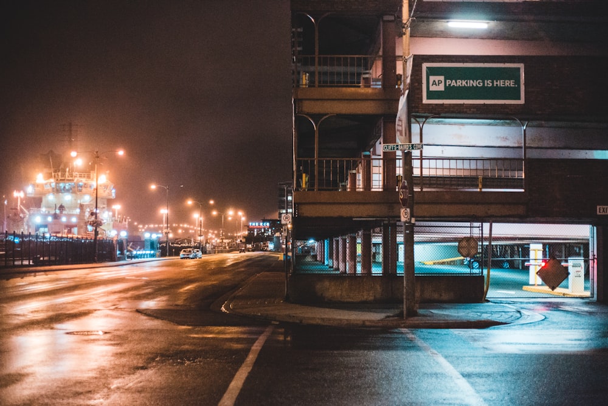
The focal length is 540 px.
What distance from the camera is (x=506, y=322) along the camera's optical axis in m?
13.0

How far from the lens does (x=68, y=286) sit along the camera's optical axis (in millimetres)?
24109

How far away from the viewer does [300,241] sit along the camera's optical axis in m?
51.2

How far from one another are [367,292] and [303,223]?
3750mm

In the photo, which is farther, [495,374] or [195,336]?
[195,336]

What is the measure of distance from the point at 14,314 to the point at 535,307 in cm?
1454

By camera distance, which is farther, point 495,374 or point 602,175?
point 602,175

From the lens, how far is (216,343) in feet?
33.0

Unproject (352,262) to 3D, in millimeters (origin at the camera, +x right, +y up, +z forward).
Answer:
(2225, -2681, 24750)

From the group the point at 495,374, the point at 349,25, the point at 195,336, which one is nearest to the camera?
the point at 495,374

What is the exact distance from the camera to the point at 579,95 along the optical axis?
1650cm

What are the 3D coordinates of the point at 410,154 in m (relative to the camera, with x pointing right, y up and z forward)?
(2.62, 1.19, 13.45)

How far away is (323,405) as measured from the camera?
616 cm

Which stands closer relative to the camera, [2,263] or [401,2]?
[401,2]

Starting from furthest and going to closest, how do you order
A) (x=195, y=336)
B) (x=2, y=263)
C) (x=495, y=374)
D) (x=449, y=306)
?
(x=2, y=263)
(x=449, y=306)
(x=195, y=336)
(x=495, y=374)

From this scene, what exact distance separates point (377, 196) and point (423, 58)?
4.41 m

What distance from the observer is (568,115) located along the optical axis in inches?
652

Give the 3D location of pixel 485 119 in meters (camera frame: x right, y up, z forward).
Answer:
(5.67, 2.62, 17.00)

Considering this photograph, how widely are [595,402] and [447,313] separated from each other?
302 inches

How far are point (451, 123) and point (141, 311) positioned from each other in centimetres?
1130

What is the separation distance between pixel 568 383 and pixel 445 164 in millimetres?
13781

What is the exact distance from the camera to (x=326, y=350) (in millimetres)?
9414

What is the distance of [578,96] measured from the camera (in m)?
16.5
